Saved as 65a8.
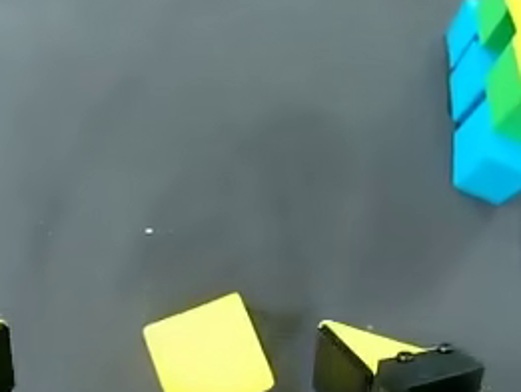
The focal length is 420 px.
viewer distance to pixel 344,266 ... 0.159 m
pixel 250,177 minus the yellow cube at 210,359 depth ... 0.057 m
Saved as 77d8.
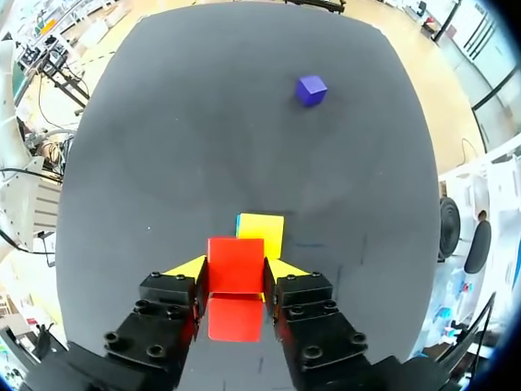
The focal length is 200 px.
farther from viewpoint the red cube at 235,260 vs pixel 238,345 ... pixel 238,345
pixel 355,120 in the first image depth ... 0.185 m
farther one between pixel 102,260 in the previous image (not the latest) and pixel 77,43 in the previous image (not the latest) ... pixel 77,43 in the previous image (not the latest)
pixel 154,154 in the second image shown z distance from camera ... 0.230 m
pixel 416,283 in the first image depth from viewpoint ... 0.160 m
